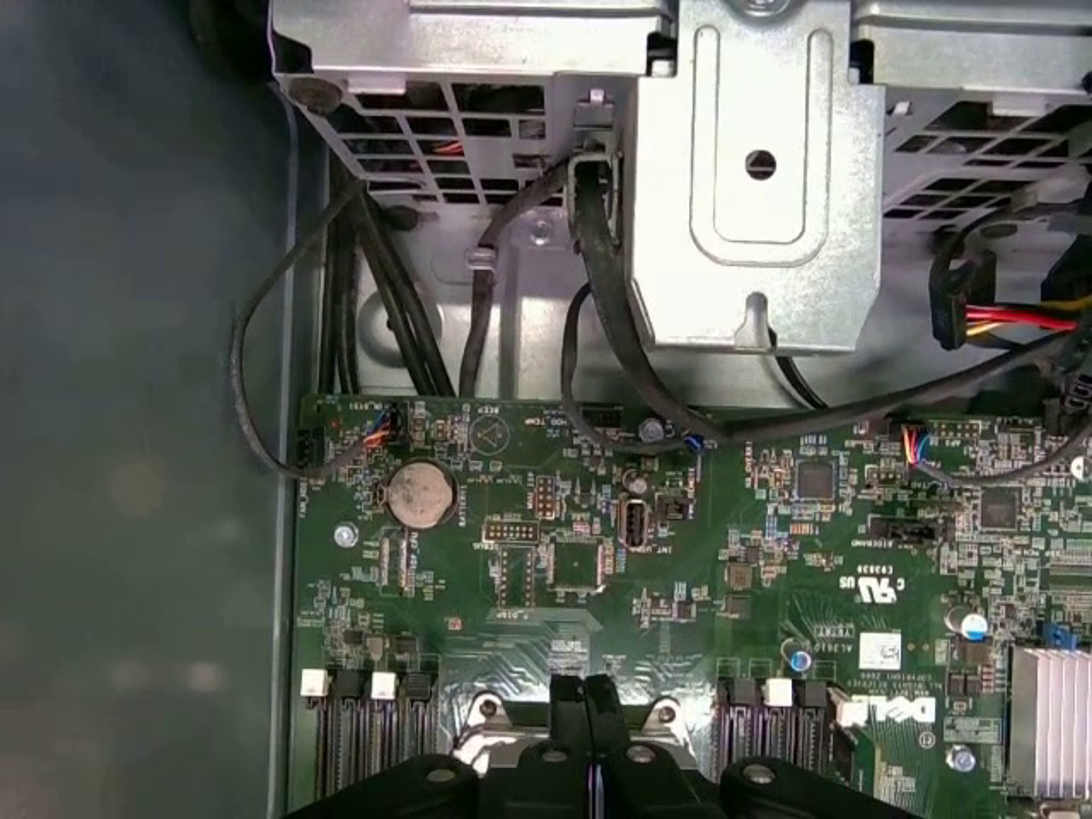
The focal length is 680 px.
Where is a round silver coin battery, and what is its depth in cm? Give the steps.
Location: (418, 495)
Edge pixels: (396, 519), (446, 468)
Size in the image = sqrt((446 - 396)^2 + (519 - 468)^2) = 71 px
Real size ≈ 2.2 cm
Depth = focal length * real size / size in the image = 680 * 2.2 / 71 = 21.1 cm
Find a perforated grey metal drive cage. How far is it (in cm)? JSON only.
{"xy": [758, 171], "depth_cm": 13.1}
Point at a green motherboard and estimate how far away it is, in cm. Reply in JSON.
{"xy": [565, 563], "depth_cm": 21.1}
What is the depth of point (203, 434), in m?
0.160
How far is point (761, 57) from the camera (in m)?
0.130
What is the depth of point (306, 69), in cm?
13.7
